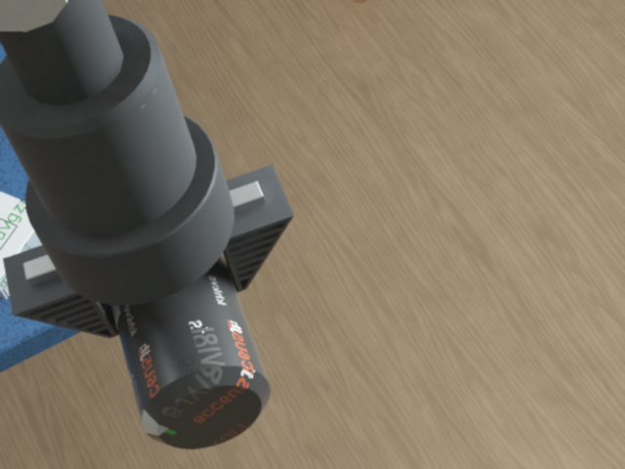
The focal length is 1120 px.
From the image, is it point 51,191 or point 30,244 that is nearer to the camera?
point 51,191

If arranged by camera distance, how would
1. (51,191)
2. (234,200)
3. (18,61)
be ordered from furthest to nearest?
(234,200)
(51,191)
(18,61)

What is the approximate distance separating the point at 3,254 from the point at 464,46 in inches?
48.70

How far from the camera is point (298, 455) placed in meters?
1.579

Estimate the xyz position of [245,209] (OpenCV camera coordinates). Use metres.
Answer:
(-0.030, -0.011, 0.510)

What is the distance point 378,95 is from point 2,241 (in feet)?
3.661

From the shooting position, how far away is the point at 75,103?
0.416m

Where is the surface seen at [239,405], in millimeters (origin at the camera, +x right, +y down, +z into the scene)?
(-33, 77, 505)

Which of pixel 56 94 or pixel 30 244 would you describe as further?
pixel 30 244

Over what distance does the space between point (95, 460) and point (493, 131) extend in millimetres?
819

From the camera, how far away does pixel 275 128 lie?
1.873 metres

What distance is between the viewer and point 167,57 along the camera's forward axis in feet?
6.453

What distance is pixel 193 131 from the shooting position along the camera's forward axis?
1.601ft

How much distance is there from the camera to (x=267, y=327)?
5.526 feet

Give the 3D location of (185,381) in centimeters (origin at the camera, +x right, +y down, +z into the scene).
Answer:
(-5.5, 6.4, 48.6)

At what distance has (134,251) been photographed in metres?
0.452

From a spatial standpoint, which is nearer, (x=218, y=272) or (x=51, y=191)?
(x=51, y=191)

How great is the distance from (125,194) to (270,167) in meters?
0.103

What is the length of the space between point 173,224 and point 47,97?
0.075m

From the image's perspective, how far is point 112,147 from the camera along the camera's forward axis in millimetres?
419

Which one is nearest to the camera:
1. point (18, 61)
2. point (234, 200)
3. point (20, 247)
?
point (18, 61)

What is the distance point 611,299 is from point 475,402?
26.6cm

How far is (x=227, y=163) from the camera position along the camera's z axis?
1.842 m
